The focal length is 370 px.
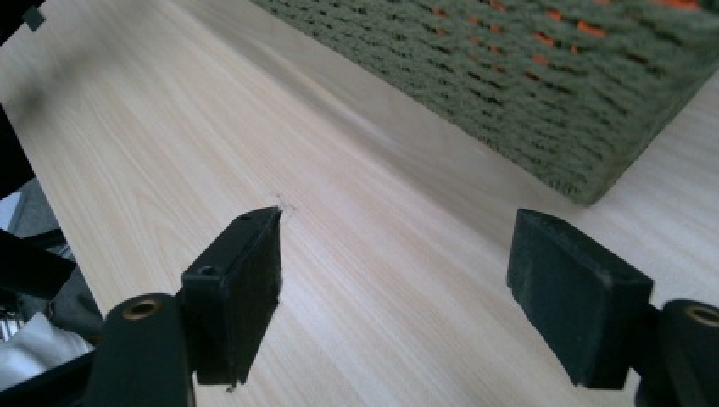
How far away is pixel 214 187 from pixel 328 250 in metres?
0.104

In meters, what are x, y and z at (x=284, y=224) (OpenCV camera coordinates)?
(-0.047, 0.013, 0.232)

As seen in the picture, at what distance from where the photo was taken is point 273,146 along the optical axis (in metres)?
0.255

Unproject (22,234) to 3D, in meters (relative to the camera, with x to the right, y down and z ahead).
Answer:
(-1.340, 0.126, 1.460)

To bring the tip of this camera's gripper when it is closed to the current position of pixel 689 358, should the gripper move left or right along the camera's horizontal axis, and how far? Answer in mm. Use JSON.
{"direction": "right", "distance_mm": 38}

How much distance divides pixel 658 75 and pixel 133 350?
131 millimetres

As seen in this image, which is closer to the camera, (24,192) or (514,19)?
(514,19)

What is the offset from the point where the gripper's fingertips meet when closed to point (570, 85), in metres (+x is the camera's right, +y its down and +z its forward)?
(0.061, -0.045, 0.009)

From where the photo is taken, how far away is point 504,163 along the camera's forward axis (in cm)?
19.7

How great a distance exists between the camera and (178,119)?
11.84 inches

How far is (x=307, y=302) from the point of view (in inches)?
8.23

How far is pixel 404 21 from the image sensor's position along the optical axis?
0.549ft

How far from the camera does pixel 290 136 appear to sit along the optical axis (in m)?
0.253

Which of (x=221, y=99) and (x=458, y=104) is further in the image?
(x=221, y=99)

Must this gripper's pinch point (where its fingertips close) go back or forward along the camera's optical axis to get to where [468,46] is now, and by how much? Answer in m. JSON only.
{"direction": "forward", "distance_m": 0.033}

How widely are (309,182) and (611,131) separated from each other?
0.163 meters

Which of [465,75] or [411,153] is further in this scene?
[411,153]

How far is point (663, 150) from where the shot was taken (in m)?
0.173

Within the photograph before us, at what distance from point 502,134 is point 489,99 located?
0.079 feet

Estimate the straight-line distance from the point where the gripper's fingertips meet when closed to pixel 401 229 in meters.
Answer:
0.094

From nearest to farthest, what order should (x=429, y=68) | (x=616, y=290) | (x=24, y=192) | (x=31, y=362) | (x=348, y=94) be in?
(x=616, y=290) → (x=429, y=68) → (x=348, y=94) → (x=31, y=362) → (x=24, y=192)

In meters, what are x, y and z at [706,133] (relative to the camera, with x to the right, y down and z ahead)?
(0.161, -0.033, 0.170)

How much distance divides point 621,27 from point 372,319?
158mm

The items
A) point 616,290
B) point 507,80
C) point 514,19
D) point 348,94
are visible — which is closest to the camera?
point 616,290

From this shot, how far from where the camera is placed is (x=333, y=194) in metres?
0.227

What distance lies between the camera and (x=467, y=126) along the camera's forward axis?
0.665 feet

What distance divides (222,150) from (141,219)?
0.269ft
